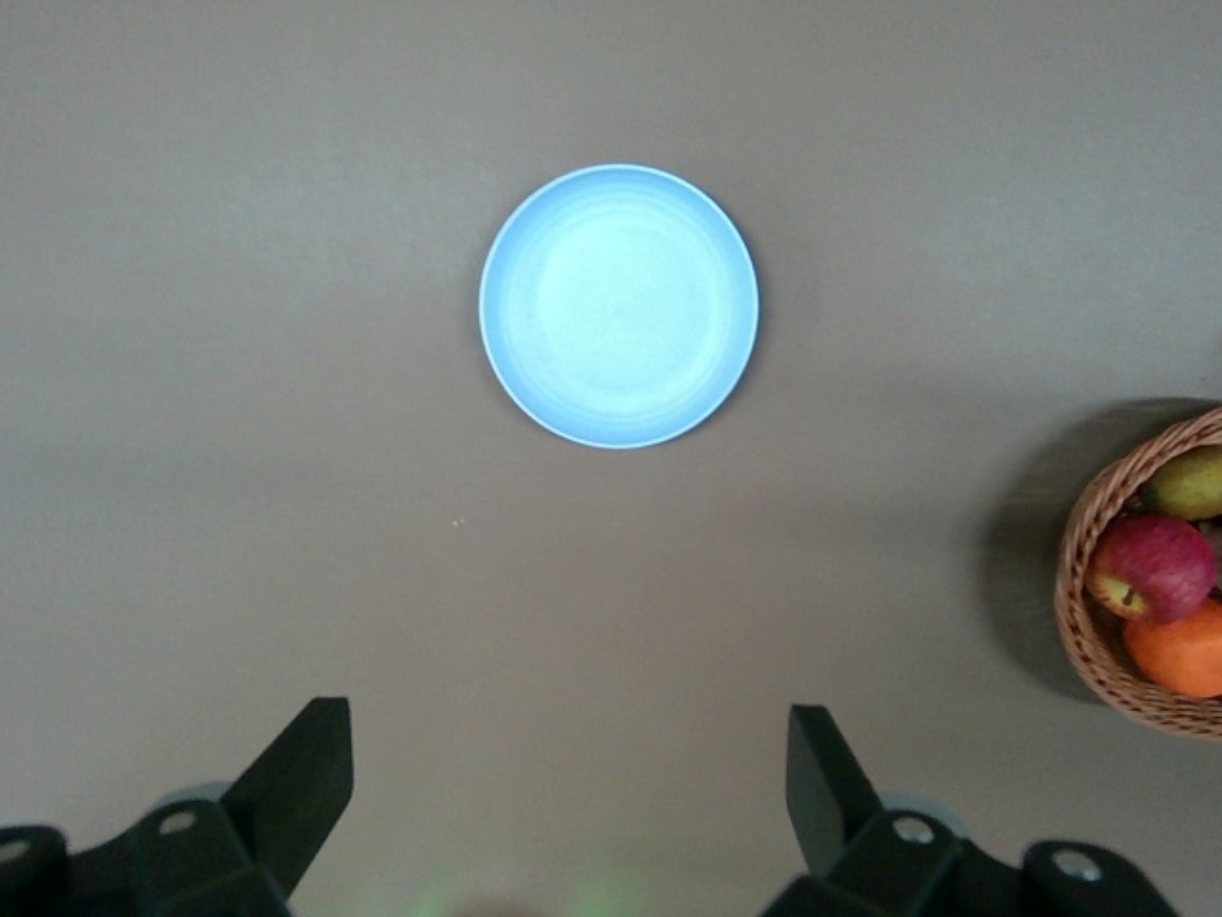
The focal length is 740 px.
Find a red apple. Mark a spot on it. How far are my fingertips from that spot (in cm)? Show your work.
Where the fingertips would meet: pixel (570, 746), depth ≈ 16.4 cm
Red apple: pixel (1152, 572), depth ≈ 47.7 cm
Forward = object depth - fingertip depth = 47.7 - 16.4 = 31.3 cm
Right of the fingertips ≈ 35.9 cm
Down from the fingertips ≈ 0.6 cm
Distance = √(forward² + right² + down²) = √(31.3² + 35.9² + 0.6²) = 47.6 cm
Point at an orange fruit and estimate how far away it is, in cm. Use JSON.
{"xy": [1177, 654], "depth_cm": 50.4}
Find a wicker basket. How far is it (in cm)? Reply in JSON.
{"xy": [1089, 629], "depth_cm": 53.7}
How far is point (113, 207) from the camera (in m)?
0.557
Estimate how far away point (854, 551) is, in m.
0.579
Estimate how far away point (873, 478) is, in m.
0.565
